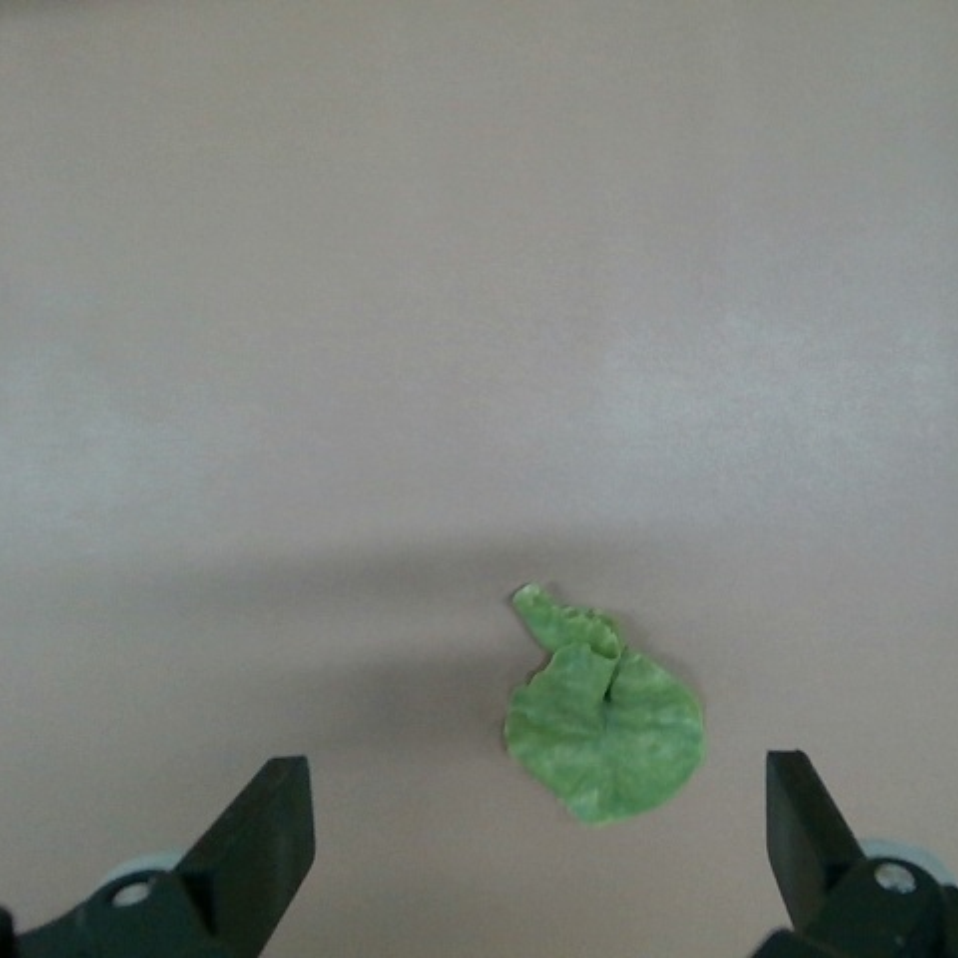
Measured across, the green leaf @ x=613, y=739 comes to 10 cm.
